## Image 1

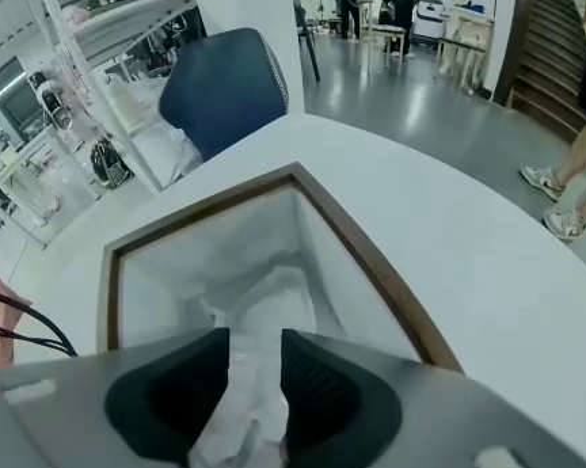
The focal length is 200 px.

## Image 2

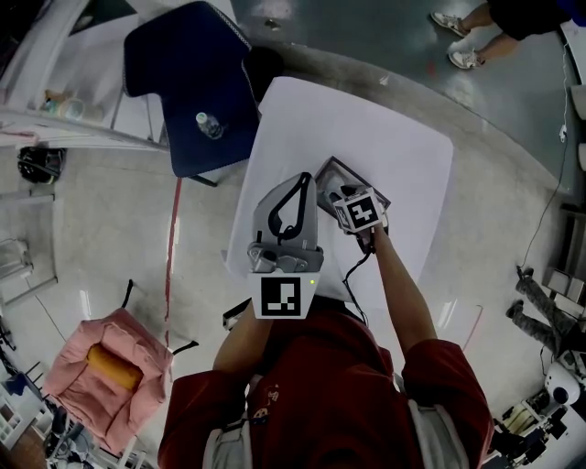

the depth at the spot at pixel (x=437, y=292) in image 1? 15.2 cm from the camera.
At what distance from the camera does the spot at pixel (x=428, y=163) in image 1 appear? 23.5 cm, roughly.
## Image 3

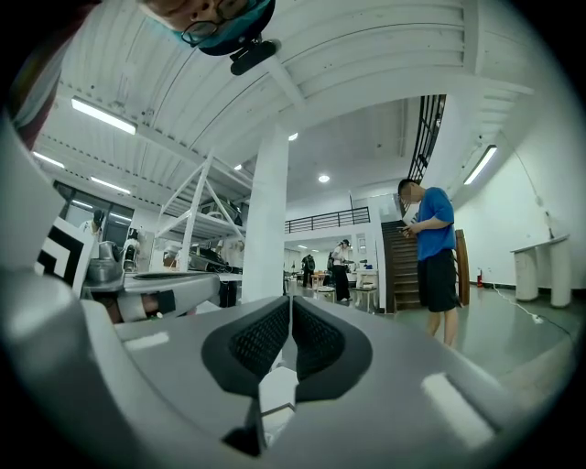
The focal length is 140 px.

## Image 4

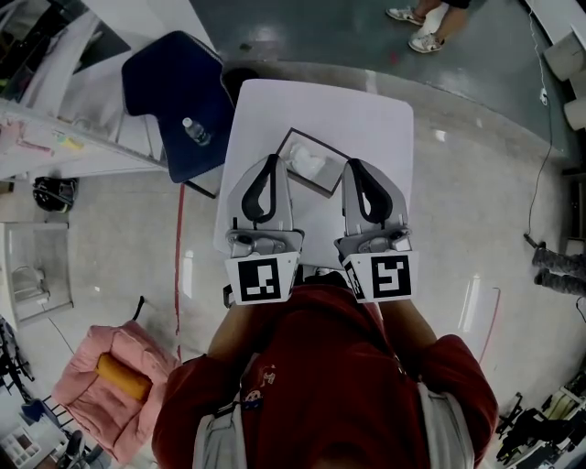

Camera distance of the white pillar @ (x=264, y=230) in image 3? Estimated at 100.1 cm.
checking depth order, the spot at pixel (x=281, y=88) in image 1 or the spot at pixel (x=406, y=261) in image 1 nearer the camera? Should be the spot at pixel (x=406, y=261) in image 1.
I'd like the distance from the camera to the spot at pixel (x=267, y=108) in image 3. That's 134.2 cm.
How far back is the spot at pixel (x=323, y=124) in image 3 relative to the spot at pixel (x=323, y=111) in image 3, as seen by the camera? Looks like 273.8 cm.
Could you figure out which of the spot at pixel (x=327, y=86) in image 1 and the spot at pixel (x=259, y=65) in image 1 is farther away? It would be the spot at pixel (x=327, y=86) in image 1.
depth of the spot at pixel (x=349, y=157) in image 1 About 24.9 cm from the camera.
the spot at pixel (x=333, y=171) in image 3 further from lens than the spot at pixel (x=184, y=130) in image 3 yes
